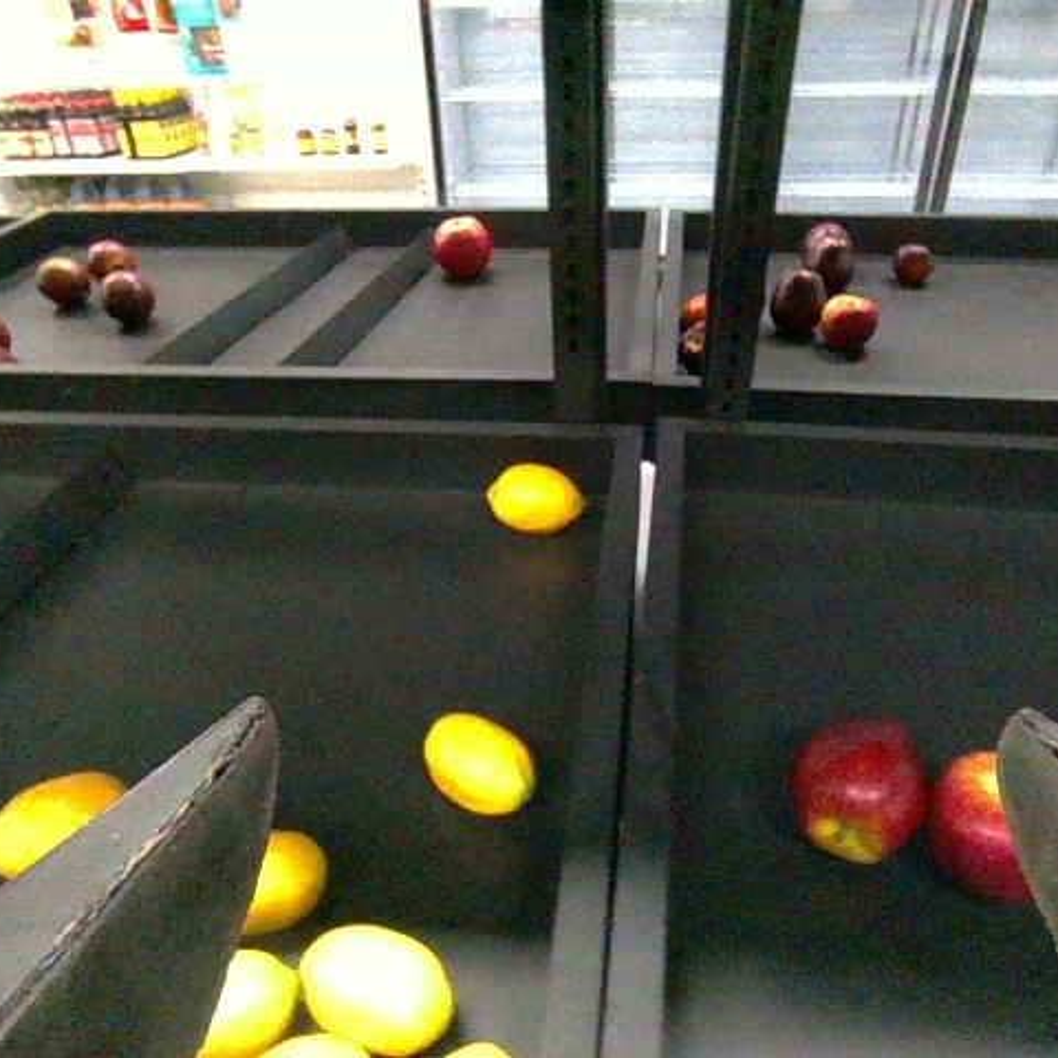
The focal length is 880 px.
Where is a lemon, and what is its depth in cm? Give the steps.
Pixel: (477, 759)
Endpoints: (426, 739), (533, 792)
Apparent span = √((533 − 426)² + (792 − 739)²) = 119 px
Physical span ≈ 7.8 cm
Depth = focal length × physical span / apparent span = 880 × 7.8 / 119 = 57.7 cm
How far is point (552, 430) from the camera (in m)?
0.864
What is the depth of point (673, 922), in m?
0.492
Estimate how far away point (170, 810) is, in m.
0.078
